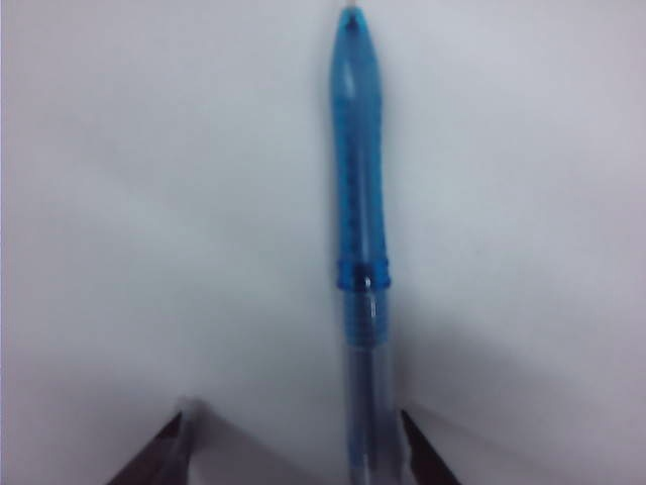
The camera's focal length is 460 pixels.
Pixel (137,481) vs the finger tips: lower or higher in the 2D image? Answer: Lower.
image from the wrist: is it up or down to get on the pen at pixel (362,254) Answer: Up.
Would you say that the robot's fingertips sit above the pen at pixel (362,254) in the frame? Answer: No.
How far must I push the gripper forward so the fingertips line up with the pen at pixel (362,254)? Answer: 1.7 centimetres.
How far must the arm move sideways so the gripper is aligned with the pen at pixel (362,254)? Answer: Right by 1.6 centimetres.
